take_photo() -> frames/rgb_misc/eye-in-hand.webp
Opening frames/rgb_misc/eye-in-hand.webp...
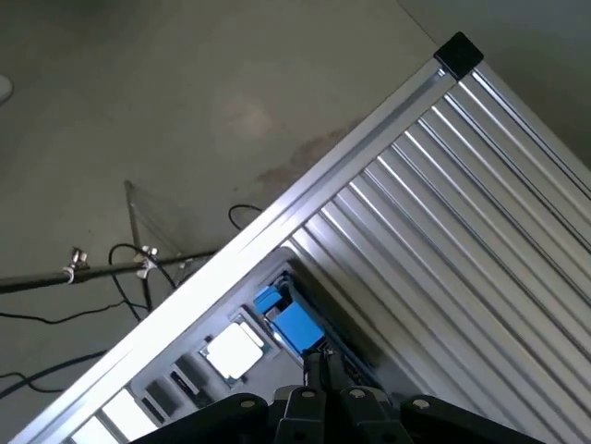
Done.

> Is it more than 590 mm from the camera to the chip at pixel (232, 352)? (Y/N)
N
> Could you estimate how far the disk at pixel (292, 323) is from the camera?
roughly 208 mm
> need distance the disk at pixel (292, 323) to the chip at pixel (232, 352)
roughly 158 mm
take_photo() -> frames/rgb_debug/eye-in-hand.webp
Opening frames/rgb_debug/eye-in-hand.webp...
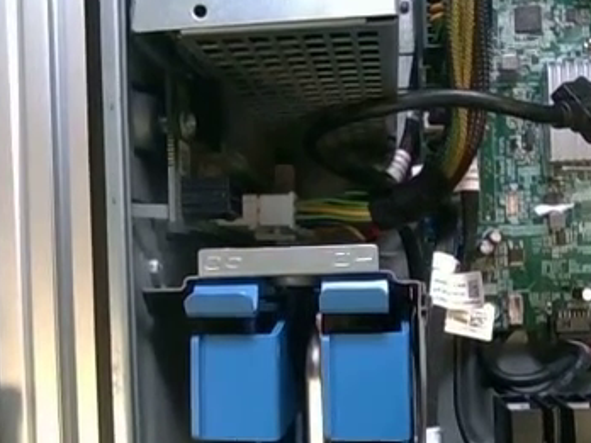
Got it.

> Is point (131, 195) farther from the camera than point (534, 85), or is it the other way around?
point (534, 85)
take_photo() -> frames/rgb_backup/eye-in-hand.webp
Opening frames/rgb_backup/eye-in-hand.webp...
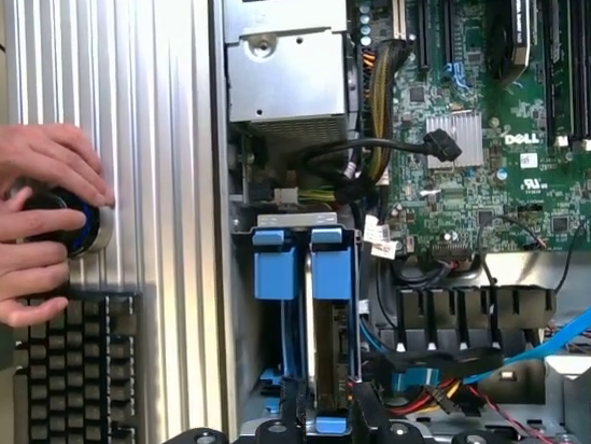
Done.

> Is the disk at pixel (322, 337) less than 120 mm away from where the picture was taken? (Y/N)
N
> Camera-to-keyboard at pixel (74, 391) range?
roughly 387 mm
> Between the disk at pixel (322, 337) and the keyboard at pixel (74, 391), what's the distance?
roughly 281 mm
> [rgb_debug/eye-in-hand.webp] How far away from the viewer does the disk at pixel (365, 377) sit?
roughly 159 mm
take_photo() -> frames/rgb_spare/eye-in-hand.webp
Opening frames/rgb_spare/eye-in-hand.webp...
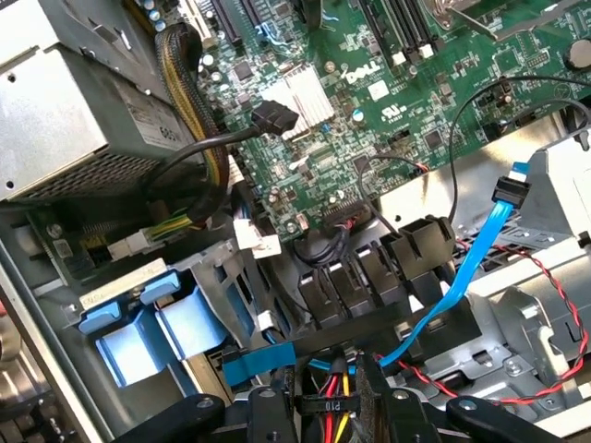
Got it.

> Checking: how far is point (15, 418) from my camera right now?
roughly 311 mm
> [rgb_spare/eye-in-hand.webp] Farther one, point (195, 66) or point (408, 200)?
point (408, 200)
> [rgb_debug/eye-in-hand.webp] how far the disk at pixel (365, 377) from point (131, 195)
roughly 71 mm
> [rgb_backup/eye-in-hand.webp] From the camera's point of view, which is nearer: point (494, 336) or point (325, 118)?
point (325, 118)
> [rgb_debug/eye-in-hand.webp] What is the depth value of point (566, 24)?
roughly 293 mm
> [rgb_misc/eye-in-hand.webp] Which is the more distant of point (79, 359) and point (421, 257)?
point (79, 359)
